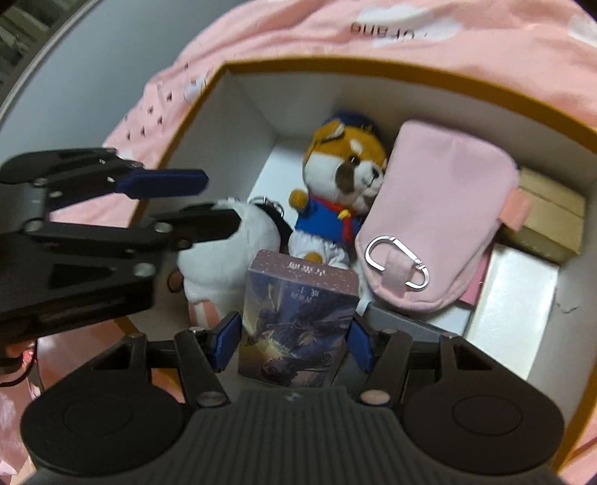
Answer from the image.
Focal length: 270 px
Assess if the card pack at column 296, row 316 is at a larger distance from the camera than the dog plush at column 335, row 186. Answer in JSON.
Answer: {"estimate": false}
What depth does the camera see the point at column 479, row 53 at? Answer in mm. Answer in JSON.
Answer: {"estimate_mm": 181}
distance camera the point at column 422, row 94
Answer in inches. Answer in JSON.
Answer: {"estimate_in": 5.5}
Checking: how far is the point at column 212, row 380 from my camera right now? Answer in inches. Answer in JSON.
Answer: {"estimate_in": 2.5}
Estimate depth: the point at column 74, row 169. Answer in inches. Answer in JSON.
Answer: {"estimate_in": 4.6}
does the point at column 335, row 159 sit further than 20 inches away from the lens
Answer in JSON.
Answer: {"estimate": false}
